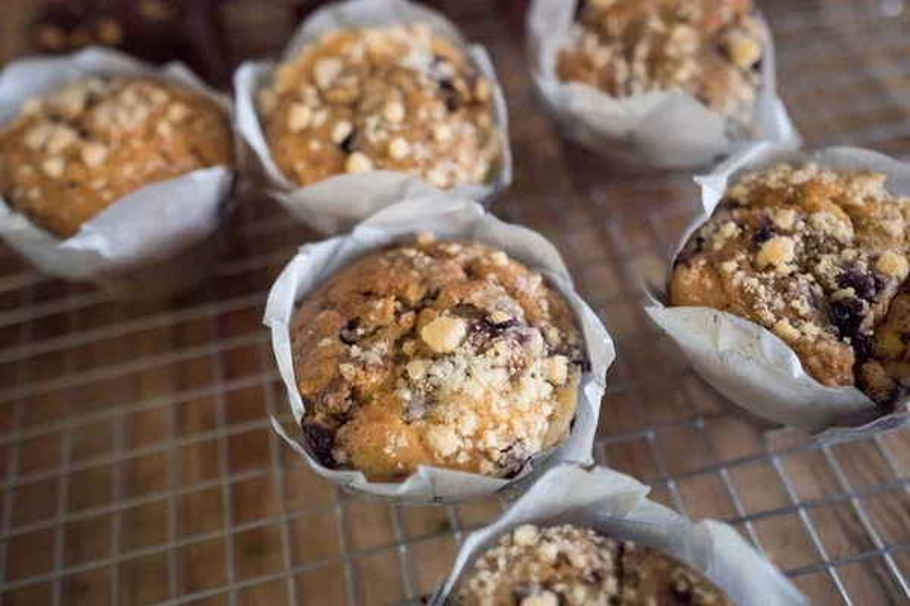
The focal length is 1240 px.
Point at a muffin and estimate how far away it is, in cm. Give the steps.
Position in the image: (436, 361)
Edges: (293, 364), (584, 358)
Size in pixels = sqrt((584 - 293)^2 + (364 - 358)^2) = 291 px
True size ≈ 6.9 cm
Depth = focal length * true size / size in pixels = 1240 * 6.9 / 291 = 29.4 cm
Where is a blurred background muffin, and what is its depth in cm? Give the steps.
Position in the image: (379, 109)
Edges: (258, 100), (492, 115)
Size in pixels = sqrt((492 - 258)^2 + (115 - 100)^2) = 234 px
True size ≈ 6.4 cm
Depth = focal length * true size / size in pixels = 1240 * 6.4 / 234 = 33.9 cm
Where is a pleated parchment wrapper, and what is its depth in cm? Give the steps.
Position in the image: (443, 228)
Edges: (307, 246), (589, 449)
Size in pixels = sqrt((589 - 307)^2 + (449 - 246)^2) = 347 px
True size ≈ 9.0 cm
Depth = focal length * true size / size in pixels = 1240 * 9.0 / 347 = 32.2 cm
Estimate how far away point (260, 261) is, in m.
0.381
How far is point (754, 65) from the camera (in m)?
0.357
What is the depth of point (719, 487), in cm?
32.7
